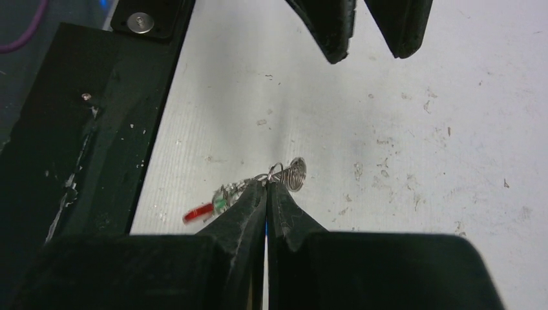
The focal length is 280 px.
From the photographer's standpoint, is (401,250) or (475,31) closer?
(401,250)

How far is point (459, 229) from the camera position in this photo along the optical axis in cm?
31.6

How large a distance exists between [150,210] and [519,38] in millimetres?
565

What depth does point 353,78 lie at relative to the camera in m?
0.357

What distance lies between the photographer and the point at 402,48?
0.145 metres

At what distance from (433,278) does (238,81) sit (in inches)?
12.71

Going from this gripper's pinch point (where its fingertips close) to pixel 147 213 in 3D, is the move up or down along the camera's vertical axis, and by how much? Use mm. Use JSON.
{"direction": "down", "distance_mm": 40}

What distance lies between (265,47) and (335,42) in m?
0.245

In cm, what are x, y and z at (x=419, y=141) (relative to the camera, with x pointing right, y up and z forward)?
(18.0, 1.6, 34.2)

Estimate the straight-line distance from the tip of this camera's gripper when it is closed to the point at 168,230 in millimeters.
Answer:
167

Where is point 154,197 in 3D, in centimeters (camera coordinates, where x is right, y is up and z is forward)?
(-11.8, -4.3, 28.0)

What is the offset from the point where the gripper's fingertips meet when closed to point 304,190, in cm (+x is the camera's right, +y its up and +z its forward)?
(3.8, -2.0, 15.5)

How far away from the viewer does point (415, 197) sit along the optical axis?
320mm

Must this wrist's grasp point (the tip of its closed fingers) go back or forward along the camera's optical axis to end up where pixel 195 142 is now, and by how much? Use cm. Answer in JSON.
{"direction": "forward", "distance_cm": 15.4}

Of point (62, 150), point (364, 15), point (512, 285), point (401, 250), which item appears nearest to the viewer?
point (401, 250)

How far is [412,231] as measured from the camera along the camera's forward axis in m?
0.307

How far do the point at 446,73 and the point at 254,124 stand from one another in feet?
0.909

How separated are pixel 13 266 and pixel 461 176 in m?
0.471

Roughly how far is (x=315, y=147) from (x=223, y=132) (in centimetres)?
10.5

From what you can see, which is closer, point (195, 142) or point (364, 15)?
point (195, 142)

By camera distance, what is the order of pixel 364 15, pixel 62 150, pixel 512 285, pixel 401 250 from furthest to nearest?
pixel 364 15, pixel 512 285, pixel 62 150, pixel 401 250

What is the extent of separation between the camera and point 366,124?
33.9 centimetres

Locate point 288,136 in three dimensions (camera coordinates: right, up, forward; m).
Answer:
(0.019, 0.020, 0.320)

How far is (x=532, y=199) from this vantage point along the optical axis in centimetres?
34.1

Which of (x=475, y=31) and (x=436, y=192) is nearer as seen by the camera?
(x=436, y=192)

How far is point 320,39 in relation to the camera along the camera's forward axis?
0.430 feet

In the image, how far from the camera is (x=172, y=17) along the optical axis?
0.339 m
